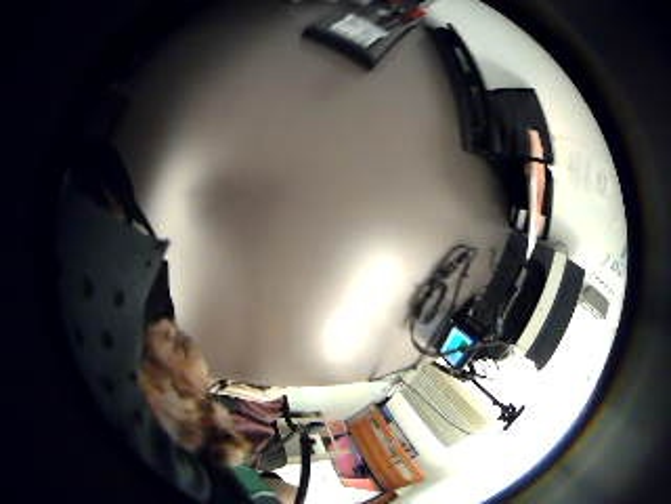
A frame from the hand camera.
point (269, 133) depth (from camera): 11cm
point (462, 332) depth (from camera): 28cm
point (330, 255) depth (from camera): 16cm
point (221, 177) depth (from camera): 10cm
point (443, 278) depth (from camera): 23cm
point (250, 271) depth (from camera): 14cm
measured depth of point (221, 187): 11cm
